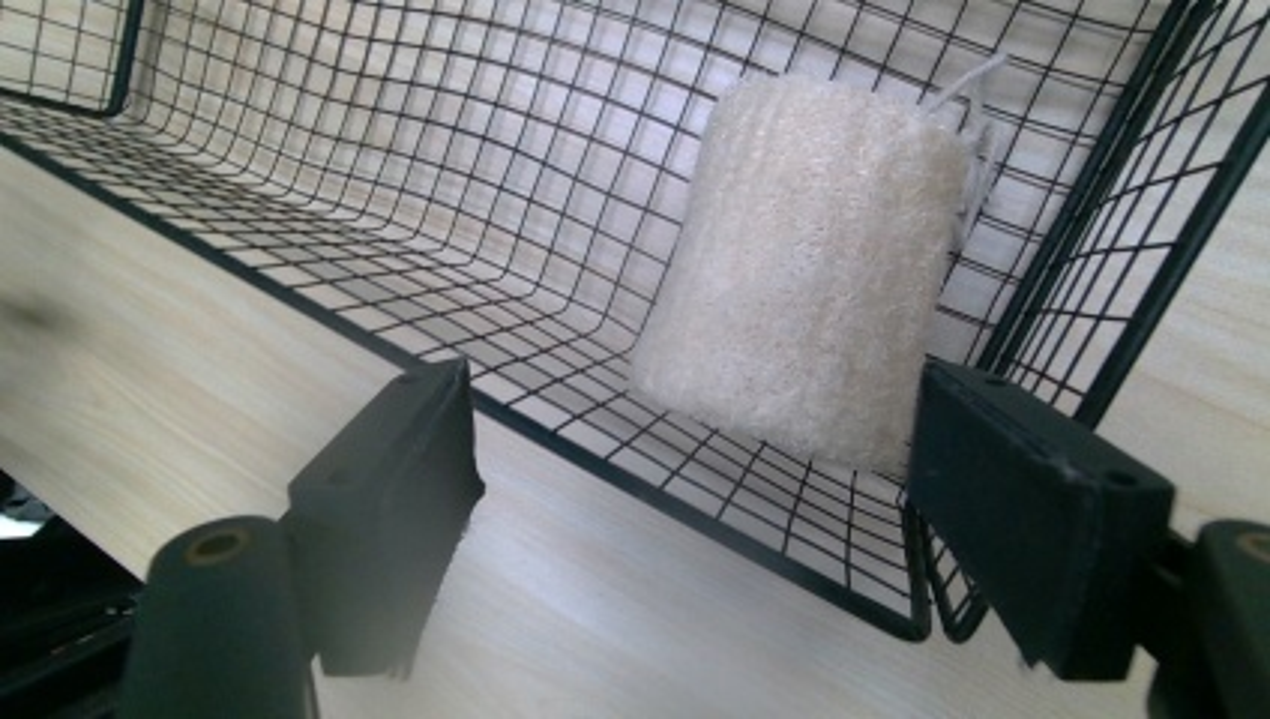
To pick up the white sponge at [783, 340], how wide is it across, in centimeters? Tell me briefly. To fit around the white sponge at [783, 340], the fingers should spread 5.5 cm.
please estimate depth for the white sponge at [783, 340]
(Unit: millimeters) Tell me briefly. The distance from the camera to the white sponge at [783, 340] is 131 mm.
